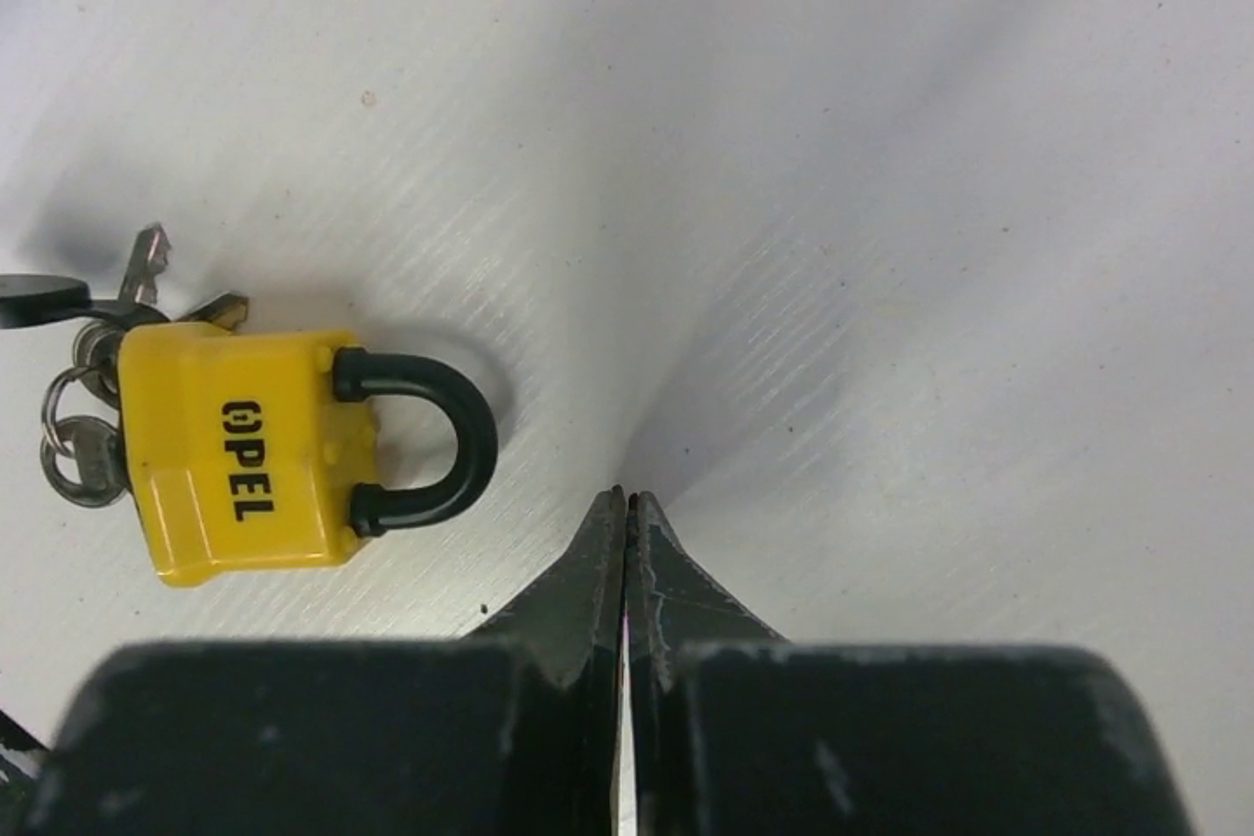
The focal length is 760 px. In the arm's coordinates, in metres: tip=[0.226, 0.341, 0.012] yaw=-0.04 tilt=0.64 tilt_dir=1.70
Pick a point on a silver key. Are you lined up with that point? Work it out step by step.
Silver key: pixel (86, 431)
Going straight down, the gripper lands at: (628, 497)
Error right in the image ≈ -0.106 m
Error up in the image ≈ 0.015 m
Image right, in the arm's axes = (cos(yaw), sin(yaw)) = (cos(-0.04), sin(-0.04)) = (0.999, -0.040)
Image up, in the arm's axes = (-sin(yaw), cos(yaw)) = (0.040, 0.999)
Move = error right × image right + error up × image up = -0.106 × (0.999, -0.040) + 0.015 × (0.040, 0.999) = (-0.105, 0.019) m
Goal = tip + move = (0.226, 0.341) + (-0.105, 0.019) = (0.121, 0.360) m
Distance to move = √((-0.105)² + 0.019²) = 0.107 m
Lined up (within 0.02 m)? 0.107 ≥ 0.02, so no
